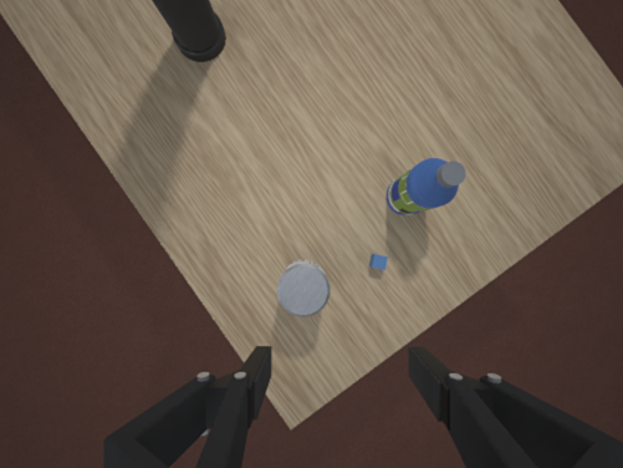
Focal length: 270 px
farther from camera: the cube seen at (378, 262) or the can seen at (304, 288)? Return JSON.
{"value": "cube"}
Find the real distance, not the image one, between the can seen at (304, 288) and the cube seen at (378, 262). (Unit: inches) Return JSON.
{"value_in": 6.2}
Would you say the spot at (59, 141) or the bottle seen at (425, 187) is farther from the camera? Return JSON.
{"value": "spot at (59, 141)"}
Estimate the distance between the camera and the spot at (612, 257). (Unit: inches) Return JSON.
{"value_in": 54.4}
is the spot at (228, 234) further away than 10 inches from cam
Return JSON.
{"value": true}
